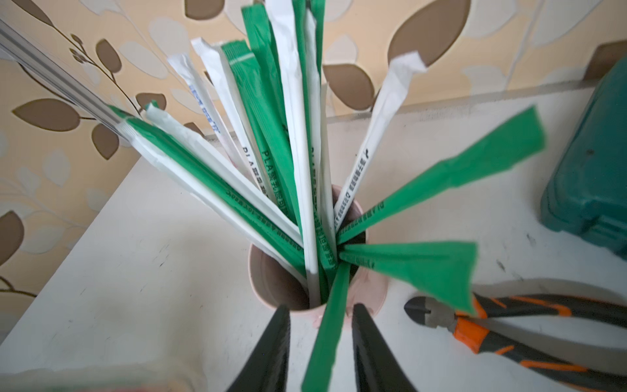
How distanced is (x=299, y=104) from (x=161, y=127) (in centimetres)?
8.5

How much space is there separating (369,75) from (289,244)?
0.288m

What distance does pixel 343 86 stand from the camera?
364 millimetres

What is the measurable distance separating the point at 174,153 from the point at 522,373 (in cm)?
28.6

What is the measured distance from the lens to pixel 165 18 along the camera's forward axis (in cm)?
34.7

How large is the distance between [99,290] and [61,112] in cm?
43.0

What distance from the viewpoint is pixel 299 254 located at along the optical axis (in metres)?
0.171

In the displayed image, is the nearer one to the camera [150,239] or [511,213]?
[511,213]

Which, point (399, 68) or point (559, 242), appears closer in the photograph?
point (399, 68)

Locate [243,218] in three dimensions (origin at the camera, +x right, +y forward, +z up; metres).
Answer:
(-0.052, 0.154, -0.017)

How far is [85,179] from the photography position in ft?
1.837

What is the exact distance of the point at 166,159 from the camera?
0.131 m

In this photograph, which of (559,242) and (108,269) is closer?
(559,242)

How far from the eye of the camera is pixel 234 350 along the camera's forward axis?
252mm

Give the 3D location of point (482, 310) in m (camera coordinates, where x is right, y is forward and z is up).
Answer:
(0.135, 0.181, -0.091)

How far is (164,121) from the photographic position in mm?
128

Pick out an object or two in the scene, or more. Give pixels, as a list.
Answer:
- pink straw cup [268, 282]
- loose green straw [328, 329]

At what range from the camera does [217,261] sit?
1.073 feet
